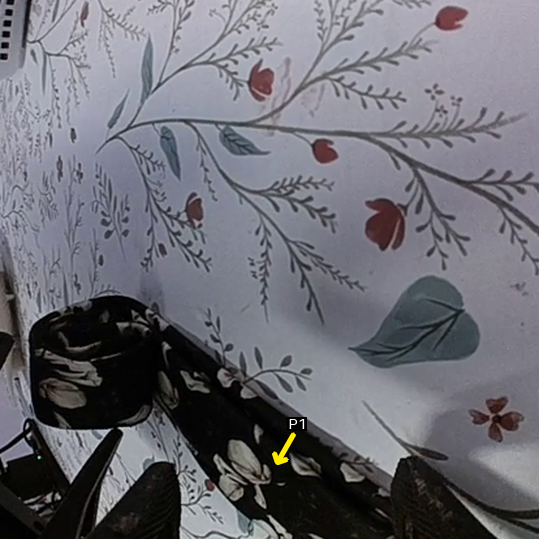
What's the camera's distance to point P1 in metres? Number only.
0.123
